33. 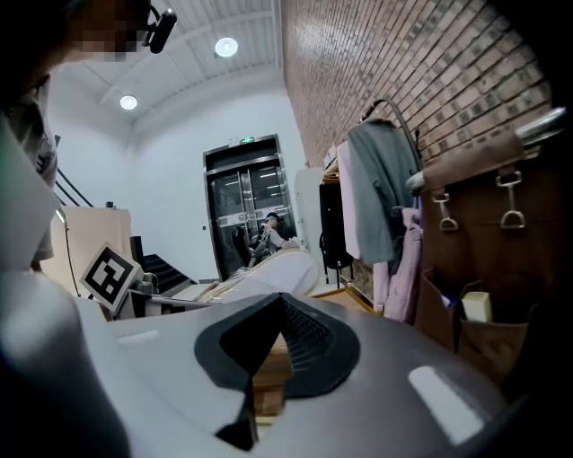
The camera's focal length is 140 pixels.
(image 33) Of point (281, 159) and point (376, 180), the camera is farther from point (281, 159).
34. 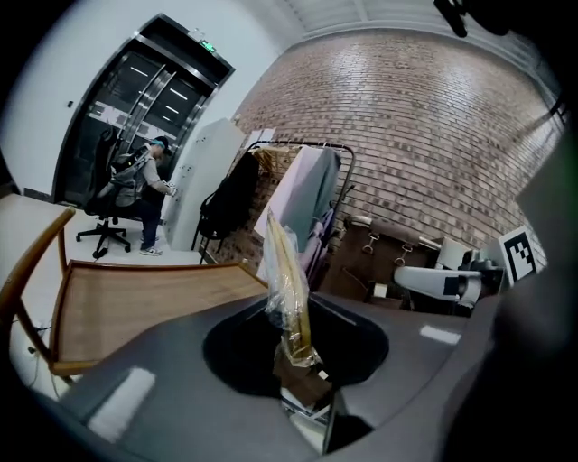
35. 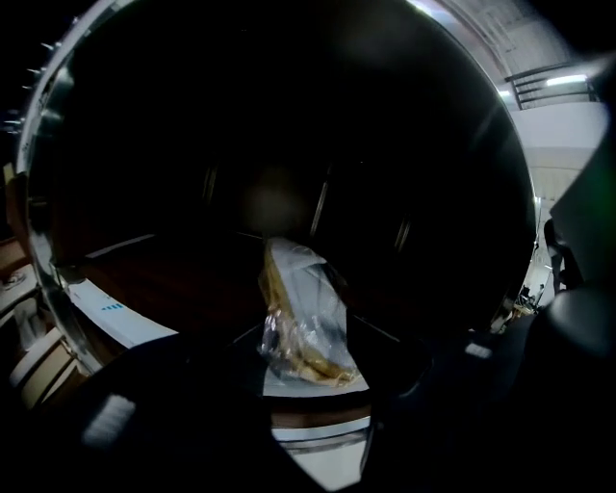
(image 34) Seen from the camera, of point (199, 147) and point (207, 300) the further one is point (199, 147).
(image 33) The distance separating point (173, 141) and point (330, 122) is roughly 13 feet.
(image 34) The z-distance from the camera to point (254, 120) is 6 feet.
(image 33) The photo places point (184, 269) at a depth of 9 feet.
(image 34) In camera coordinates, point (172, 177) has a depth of 6 feet.
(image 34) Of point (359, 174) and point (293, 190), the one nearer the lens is point (293, 190).
